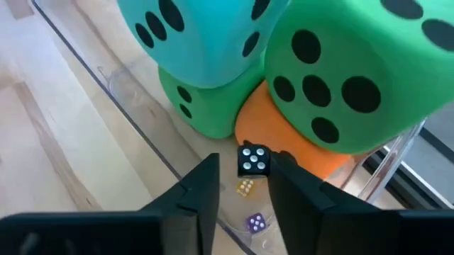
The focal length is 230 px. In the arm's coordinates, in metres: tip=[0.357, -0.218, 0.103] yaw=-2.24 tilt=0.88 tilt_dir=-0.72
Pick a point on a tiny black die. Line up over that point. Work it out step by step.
Tiny black die: at (252, 159)
Spot straight below the gripper: (247, 166)
Offset right in the picture: about 0.002 m
Offset up in the picture: about 0.003 m
Picture right, in the arm's axes = (cos(yaw), sin(yaw)) = (cos(-2.24), sin(-2.24)) = (-0.620, -0.784)
Picture up, in the arm's axes = (-sin(yaw), cos(yaw)) = (0.784, -0.620)
Move = offset right * picture right + offset up * picture up = 0.002 * (-0.620, -0.784) + 0.003 * (0.784, -0.620) = (0.001, -0.003) m
Goal = tip + move = (0.357, -0.218) + (0.001, -0.003) = (0.358, -0.221) m
Length of the move = sqrt(0.001^2 + (-0.003)^2) = 0.003 m
Already lined up (within 0.02 m)? 0.003 < 0.02, so yes
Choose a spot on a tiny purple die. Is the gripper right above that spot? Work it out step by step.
Tiny purple die: at (256, 222)
Spot straight below the gripper: (247, 166)
Offset right in the picture: about 0.023 m
Offset up in the picture: about -0.011 m
Picture right, in the arm's axes = (cos(yaw), sin(yaw)) = (cos(-2.24), sin(-2.24)) = (-0.620, -0.784)
Picture up, in the arm's axes = (-sin(yaw), cos(yaw)) = (0.784, -0.620)
Move = offset right * picture right + offset up * picture up = 0.023 * (-0.620, -0.784) + (-0.011) * (0.784, -0.620) = (-0.023, -0.011) m
Goal = tip + move = (0.357, -0.218) + (-0.023, -0.011) = (0.334, -0.229) m
Length of the move = sqrt((-0.023)^2 + (-0.011)^2) = 0.025 m
Lined up (within 0.02 m)? 0.025 >= 0.02, so no
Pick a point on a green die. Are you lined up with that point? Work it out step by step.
Green die: at (348, 78)
Spot straight below the gripper: (247, 166)
Offset right in the picture: about 0.040 m
Offset up in the picture: about 0.029 m
Picture right, in the arm's axes = (cos(yaw), sin(yaw)) = (cos(-2.24), sin(-2.24)) = (-0.620, -0.784)
Picture up, in the arm's axes = (-sin(yaw), cos(yaw)) = (0.784, -0.620)
Move = offset right * picture right + offset up * picture up = 0.040 * (-0.620, -0.784) + 0.029 * (0.784, -0.620) = (-0.002, -0.049) m
Goal = tip + move = (0.357, -0.218) + (-0.002, -0.049) = (0.355, -0.267) m
Length of the move = sqrt((-0.002)^2 + (-0.049)^2) = 0.049 m
Lined up (within 0.02 m)? 0.049 >= 0.02, so no
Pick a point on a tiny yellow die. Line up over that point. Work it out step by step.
Tiny yellow die: at (245, 187)
Spot straight below the gripper: (247, 166)
Offset right in the picture: about 0.014 m
Offset up in the picture: about 0.020 m, after correcting for the viewing angle (in raw pixels, the point is below the landing spot)
Picture right, in the arm's axes = (cos(yaw), sin(yaw)) = (cos(-2.24), sin(-2.24)) = (-0.620, -0.784)
Picture up, in the arm's axes = (-sin(yaw), cos(yaw)) = (0.784, -0.620)
Move = offset right * picture right + offset up * picture up = 0.014 * (-0.620, -0.784) + 0.020 * (0.784, -0.620) = (0.007, -0.023) m
Goal = tip + move = (0.357, -0.218) + (0.007, -0.023) = (0.364, -0.241) m
Length of the move = sqrt(0.007^2 + (-0.023)^2) = 0.024 m
Already lined up (within 0.02 m)? 0.024 >= 0.02, so no
